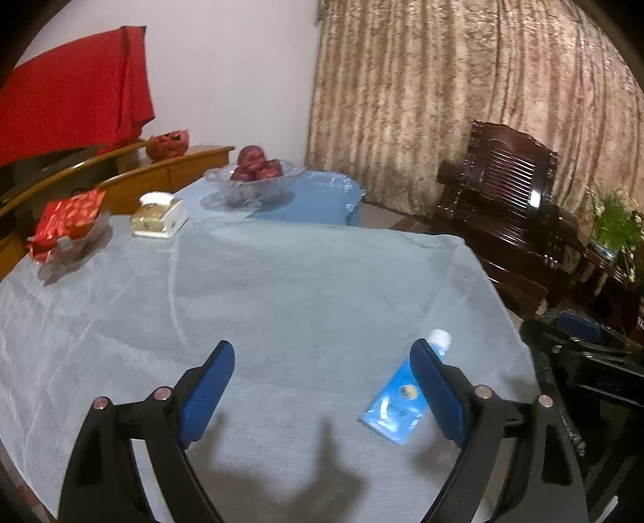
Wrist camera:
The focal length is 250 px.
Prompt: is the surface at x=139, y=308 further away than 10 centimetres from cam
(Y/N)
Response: Y

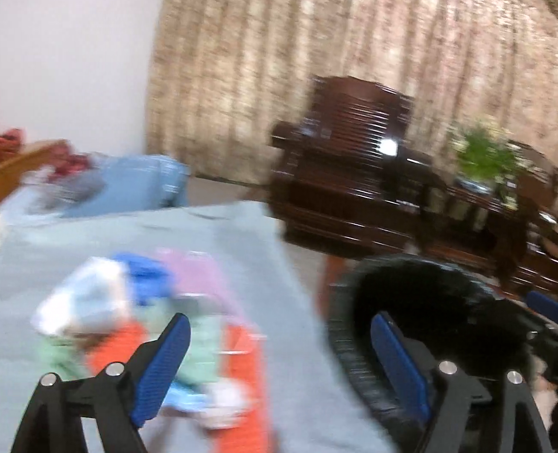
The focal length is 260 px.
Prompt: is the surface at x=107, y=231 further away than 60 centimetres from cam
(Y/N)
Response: N

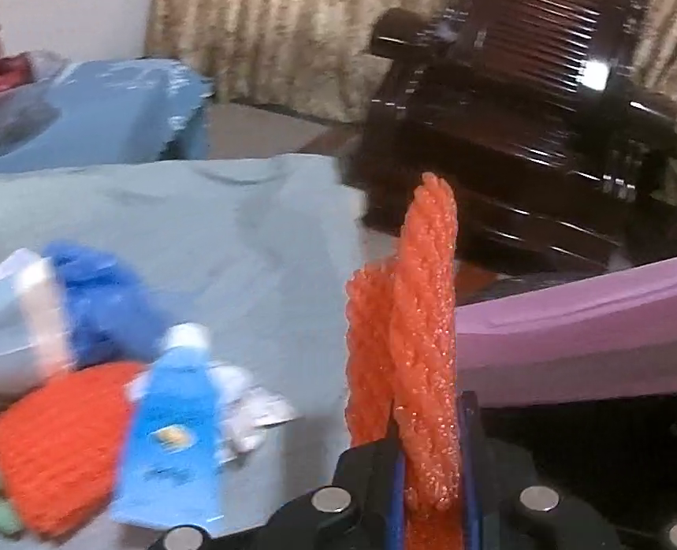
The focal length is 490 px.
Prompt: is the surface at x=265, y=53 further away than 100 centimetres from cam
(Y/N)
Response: Y

